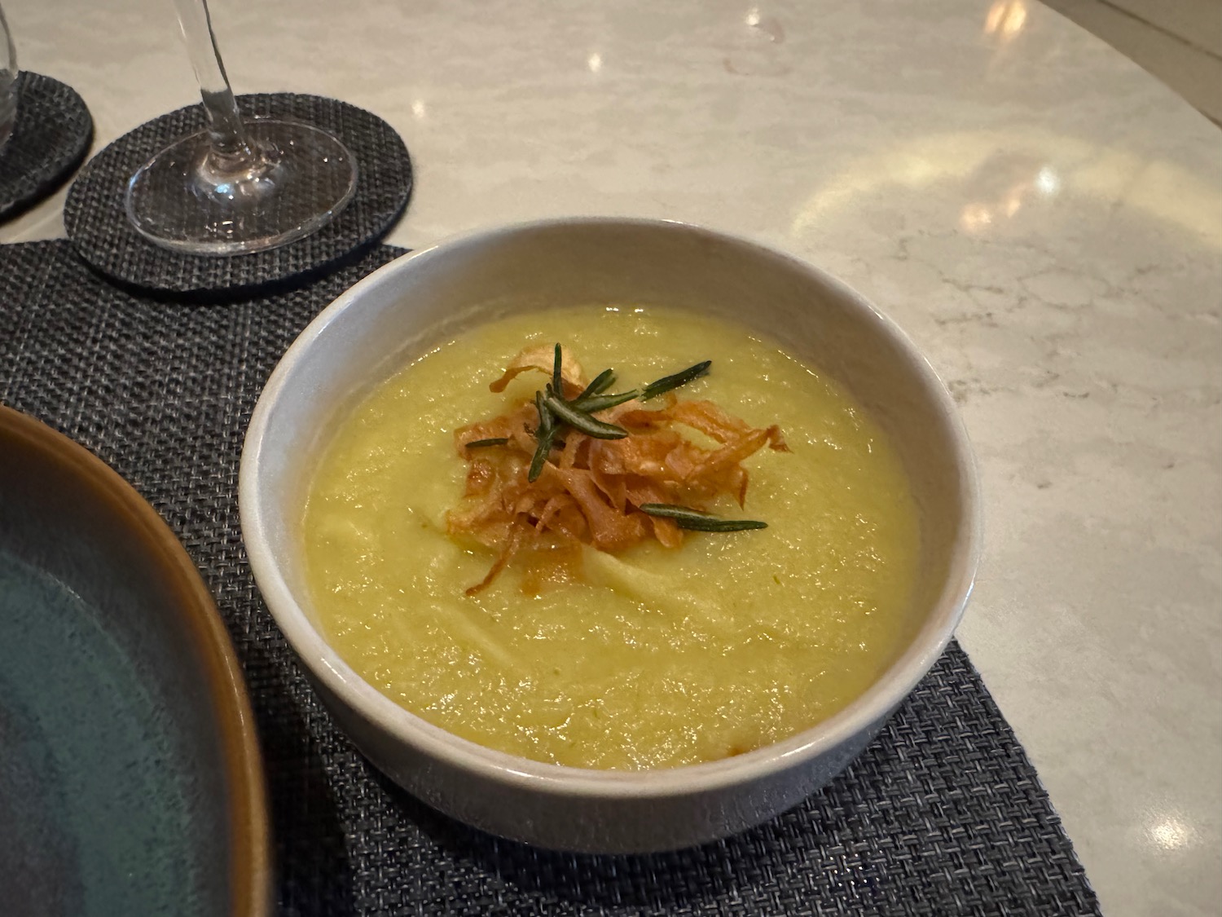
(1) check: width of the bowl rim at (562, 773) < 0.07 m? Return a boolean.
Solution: false
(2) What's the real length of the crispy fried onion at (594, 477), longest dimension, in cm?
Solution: around 7 cm
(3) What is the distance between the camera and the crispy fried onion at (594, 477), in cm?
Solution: around 27 cm
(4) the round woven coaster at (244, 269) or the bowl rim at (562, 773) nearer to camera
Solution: the bowl rim
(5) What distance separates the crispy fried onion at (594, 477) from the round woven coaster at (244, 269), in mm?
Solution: around 152 mm
